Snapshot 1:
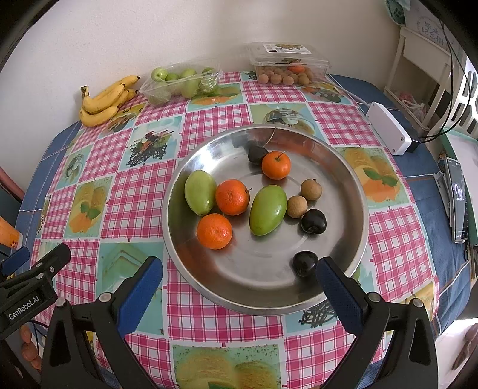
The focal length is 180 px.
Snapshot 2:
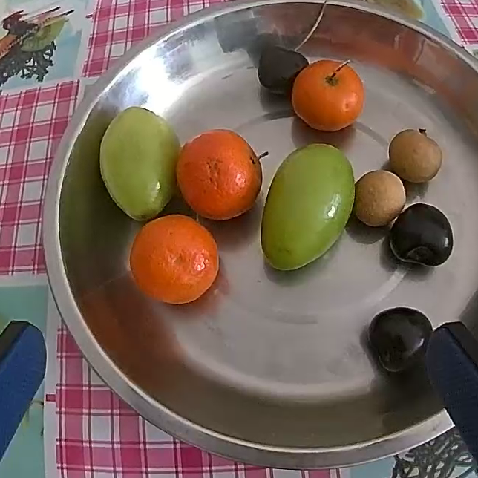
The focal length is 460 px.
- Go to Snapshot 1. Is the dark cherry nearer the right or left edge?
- right
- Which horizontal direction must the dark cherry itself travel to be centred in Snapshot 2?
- left
